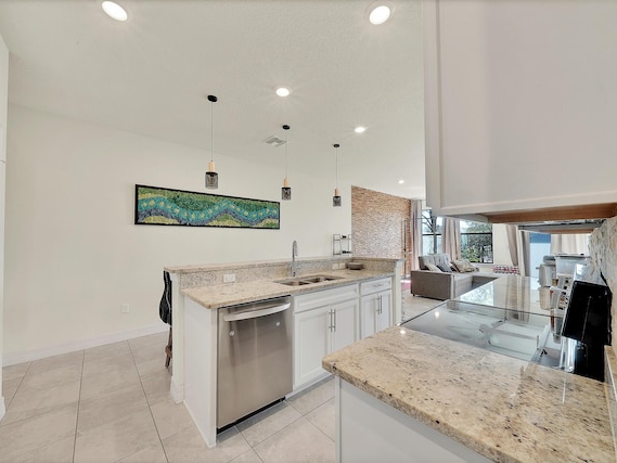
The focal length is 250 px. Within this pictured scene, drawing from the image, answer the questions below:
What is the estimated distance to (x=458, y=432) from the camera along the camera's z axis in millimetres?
605

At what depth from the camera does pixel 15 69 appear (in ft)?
6.72

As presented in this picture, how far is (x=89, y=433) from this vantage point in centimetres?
168

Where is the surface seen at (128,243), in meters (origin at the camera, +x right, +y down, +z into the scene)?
(-2.38, 0.16, 3.24)

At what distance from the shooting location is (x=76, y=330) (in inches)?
113

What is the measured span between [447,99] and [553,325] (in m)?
1.30

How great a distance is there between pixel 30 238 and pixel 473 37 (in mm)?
4049

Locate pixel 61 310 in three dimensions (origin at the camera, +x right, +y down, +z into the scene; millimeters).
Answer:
(-2863, 915, 2804)

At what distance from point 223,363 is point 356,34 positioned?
7.97ft

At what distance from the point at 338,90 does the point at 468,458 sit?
8.63ft

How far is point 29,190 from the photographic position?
2.65 m

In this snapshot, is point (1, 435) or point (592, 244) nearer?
point (592, 244)

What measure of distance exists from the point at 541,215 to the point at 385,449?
84cm

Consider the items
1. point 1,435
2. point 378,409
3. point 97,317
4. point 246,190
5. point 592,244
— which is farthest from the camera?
point 246,190

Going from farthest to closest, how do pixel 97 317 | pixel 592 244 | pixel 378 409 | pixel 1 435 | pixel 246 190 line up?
pixel 246 190 → pixel 97 317 → pixel 1 435 → pixel 592 244 → pixel 378 409

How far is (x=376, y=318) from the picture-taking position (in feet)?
9.31

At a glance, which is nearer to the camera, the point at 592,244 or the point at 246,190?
the point at 592,244

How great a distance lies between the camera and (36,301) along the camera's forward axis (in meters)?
2.68

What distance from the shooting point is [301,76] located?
221 centimetres

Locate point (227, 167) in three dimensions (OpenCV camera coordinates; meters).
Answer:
(-1.39, -1.08, 4.22)

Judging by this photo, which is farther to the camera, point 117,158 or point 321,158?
point 321,158

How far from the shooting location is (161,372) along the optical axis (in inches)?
96.3

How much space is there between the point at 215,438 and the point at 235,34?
2735 mm
